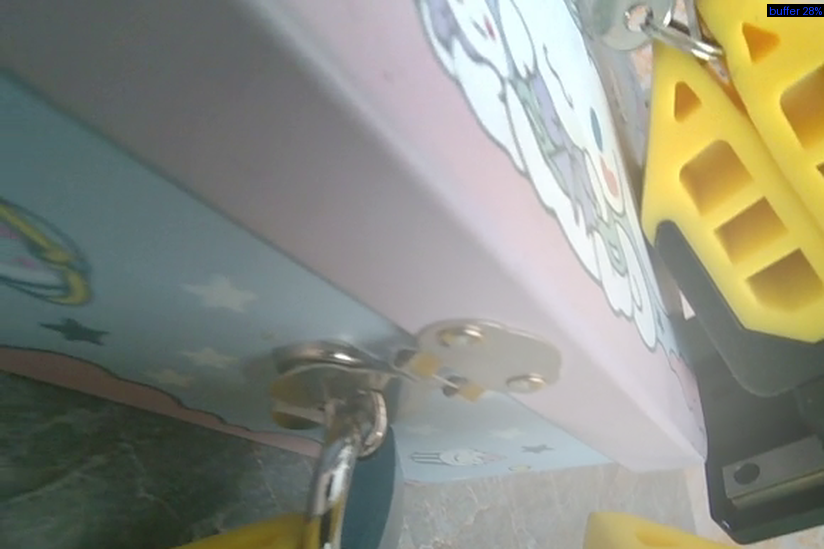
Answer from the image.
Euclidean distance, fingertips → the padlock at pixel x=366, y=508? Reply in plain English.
It measures 0.020 m.
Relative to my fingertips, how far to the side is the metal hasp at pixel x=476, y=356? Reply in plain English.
0.002 m right.
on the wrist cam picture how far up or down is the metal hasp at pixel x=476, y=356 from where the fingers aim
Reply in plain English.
Moving 0.041 m up aligns it.
